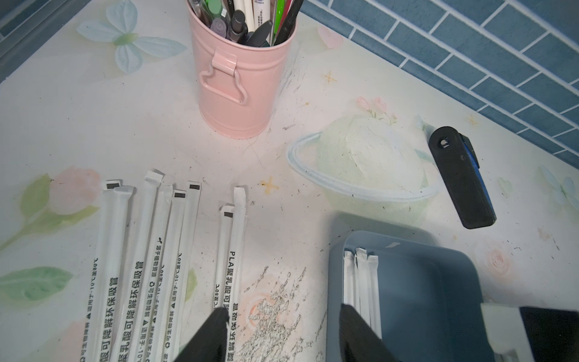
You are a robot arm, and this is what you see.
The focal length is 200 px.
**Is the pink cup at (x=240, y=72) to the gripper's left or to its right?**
left

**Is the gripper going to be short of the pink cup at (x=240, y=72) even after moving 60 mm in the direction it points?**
yes

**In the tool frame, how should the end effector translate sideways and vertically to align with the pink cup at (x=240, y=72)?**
left: 36 mm, up: 96 mm

